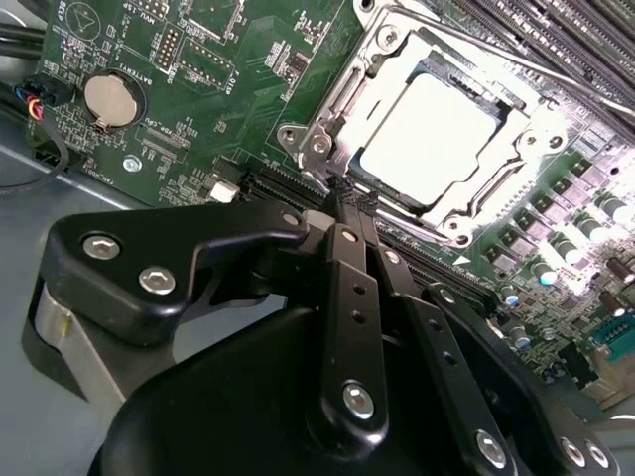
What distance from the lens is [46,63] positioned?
0.150 metres

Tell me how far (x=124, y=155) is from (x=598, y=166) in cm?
20.2

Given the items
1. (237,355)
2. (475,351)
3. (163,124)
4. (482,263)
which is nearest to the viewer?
(237,355)

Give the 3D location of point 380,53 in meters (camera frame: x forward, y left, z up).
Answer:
(0.140, -0.023, 0.065)

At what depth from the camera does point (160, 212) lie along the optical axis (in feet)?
0.292

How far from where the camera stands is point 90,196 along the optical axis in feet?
0.556

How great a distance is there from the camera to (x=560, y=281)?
196 millimetres

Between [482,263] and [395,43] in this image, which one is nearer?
[395,43]

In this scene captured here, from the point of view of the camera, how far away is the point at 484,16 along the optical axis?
0.444ft

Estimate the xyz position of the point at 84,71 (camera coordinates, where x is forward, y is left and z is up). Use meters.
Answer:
(0.151, 0.089, 0.064)

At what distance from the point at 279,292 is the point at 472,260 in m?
0.118

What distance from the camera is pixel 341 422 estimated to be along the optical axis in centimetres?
5.8

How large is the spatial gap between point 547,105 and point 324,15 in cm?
9.0

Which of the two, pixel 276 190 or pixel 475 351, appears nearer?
pixel 475 351

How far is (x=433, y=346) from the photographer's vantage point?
0.273ft

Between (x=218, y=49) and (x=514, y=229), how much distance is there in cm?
14.8

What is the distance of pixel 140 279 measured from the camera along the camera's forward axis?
0.231ft

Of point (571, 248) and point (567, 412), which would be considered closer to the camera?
point (567, 412)

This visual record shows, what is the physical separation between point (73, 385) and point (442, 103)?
14.1 centimetres

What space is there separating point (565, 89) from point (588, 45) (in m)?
0.016

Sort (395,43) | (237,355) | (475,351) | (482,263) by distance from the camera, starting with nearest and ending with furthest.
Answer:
(237,355) → (475,351) → (395,43) → (482,263)

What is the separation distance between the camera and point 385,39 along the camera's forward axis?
5.39 inches

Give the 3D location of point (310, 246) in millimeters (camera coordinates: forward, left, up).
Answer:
(115, 2, -3)
